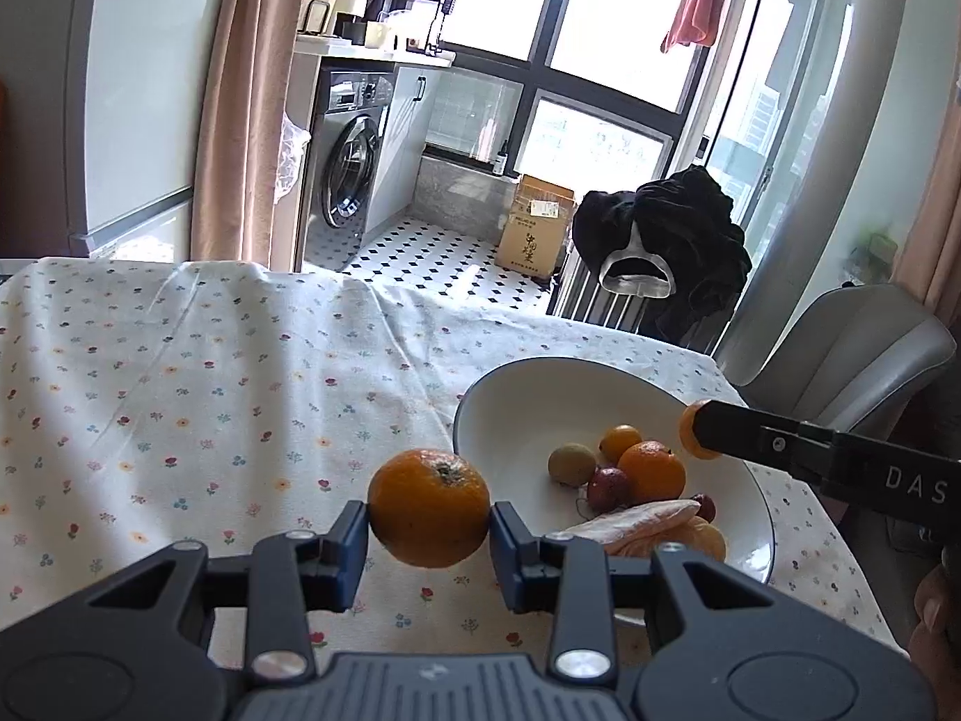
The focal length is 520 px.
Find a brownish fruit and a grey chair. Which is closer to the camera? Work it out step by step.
Brownish fruit: pixel (571, 464), depth ≈ 28.8 cm
Grey chair: pixel (854, 362), depth ≈ 82.8 cm
Comparison: 28.8 < 82.8
Closer: brownish fruit
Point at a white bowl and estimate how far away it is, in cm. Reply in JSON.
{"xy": [535, 383], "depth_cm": 32.7}
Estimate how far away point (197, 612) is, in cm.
7.6
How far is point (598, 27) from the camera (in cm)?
200.6
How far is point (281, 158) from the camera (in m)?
1.185
